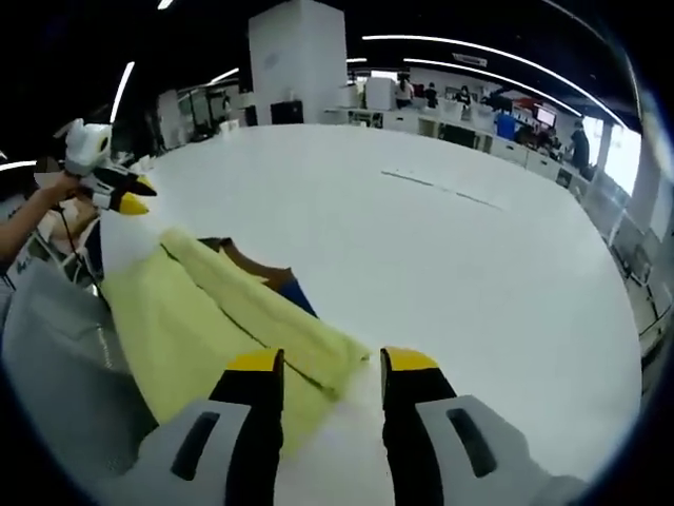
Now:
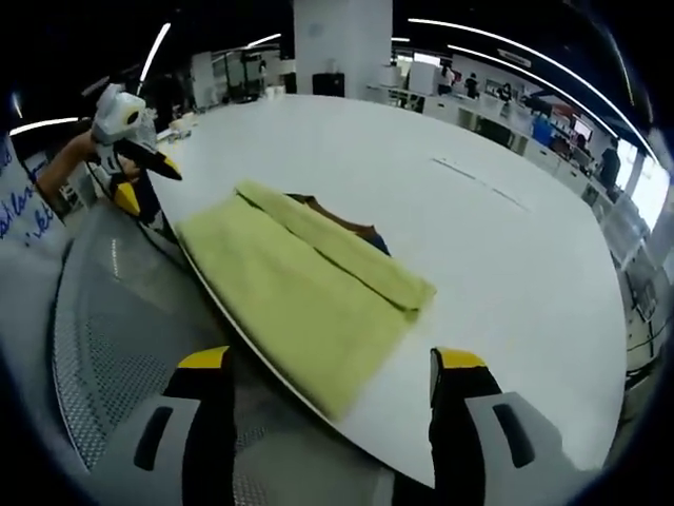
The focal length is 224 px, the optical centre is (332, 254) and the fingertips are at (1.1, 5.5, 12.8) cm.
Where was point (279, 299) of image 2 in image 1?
[176, 372]
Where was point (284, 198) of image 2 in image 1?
[195, 246]
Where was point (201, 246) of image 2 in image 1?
[117, 308]
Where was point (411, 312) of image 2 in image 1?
[330, 391]
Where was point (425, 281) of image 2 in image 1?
[352, 342]
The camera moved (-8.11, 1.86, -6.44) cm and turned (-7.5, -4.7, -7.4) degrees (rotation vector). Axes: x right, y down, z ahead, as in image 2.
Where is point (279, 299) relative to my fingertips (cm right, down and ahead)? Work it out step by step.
Match in image 1: (176, 372)
Lens distortion: too large to triangulate
Depth ≈ 22.9 cm
Right of the camera ≈ -5.6 cm
Down from the camera ≈ 4.8 cm
Offset = (right, down, depth) - fingertips = (-5.6, 4.8, 22.9) - (1.1, 5.5, 12.8) = (-6.7, -0.7, 10.1) cm
Would closing now pinch that exact spot? no
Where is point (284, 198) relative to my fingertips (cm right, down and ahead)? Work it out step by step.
Match in image 1: (195, 246)
Lens distortion: too large to triangulate
Depth ≈ 33.4 cm
Right of the camera ≈ -7.4 cm
Down from the camera ≈ -8.6 cm
Offset = (right, down, depth) - fingertips = (-7.4, -8.6, 33.4) - (1.1, 5.5, 12.8) = (-8.5, -14.1, 20.6) cm
Would closing now pinch that exact spot? no
